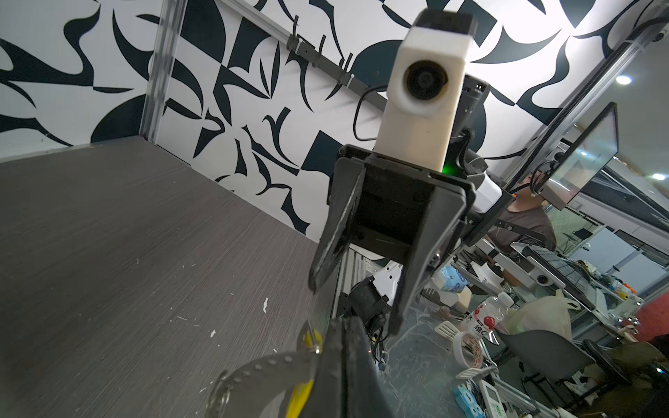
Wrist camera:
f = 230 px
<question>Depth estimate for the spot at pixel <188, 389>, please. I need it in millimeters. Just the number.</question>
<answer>336</answer>
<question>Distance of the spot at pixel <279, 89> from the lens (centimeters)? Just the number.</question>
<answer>67.7</answer>
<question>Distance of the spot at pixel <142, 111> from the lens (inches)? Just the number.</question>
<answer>27.8</answer>
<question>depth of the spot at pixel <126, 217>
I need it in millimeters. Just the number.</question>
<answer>486</answer>
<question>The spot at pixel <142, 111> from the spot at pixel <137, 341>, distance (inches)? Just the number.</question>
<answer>25.5</answer>
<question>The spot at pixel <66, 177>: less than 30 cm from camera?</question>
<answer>no</answer>
